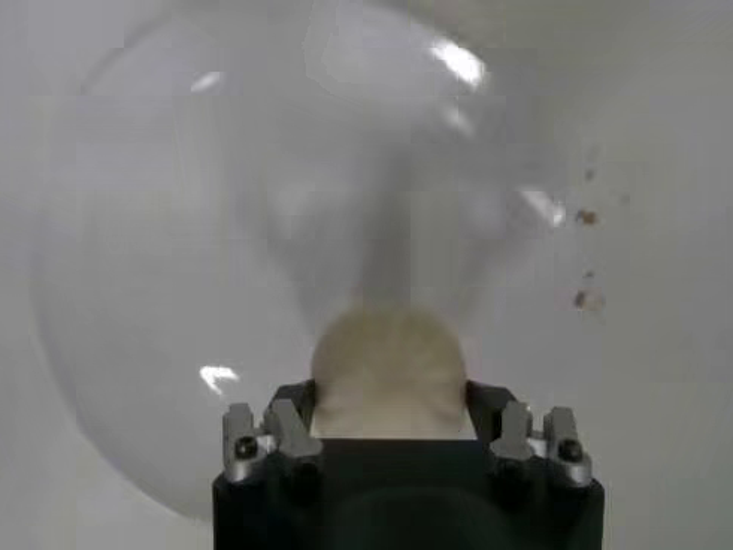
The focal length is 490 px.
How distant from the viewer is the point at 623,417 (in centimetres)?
36.9

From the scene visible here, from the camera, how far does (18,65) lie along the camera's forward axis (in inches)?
11.88

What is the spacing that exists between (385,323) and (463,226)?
5.46 inches

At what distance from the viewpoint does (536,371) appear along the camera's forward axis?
352 millimetres

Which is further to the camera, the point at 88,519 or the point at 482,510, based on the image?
the point at 88,519

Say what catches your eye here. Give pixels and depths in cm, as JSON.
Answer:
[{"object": "plate", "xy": [185, 268], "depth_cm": 31.4}, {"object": "baozi", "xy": [388, 371], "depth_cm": 22.3}]

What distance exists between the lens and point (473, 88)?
0.340m

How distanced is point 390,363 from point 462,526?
0.103 meters

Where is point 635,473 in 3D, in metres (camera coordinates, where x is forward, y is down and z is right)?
(0.370, 0.151, 0.206)

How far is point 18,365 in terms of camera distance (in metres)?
0.303

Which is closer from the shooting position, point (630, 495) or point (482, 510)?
point (482, 510)

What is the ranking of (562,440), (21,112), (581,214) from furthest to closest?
1. (581,214)
2. (21,112)
3. (562,440)

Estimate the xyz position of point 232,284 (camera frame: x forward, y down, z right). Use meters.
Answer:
(0.319, 0.006, -0.088)

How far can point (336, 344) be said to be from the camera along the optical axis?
0.227 meters

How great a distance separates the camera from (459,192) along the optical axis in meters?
0.340

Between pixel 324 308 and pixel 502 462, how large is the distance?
0.641ft

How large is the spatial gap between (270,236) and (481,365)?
17.0 cm

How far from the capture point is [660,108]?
1.191 feet
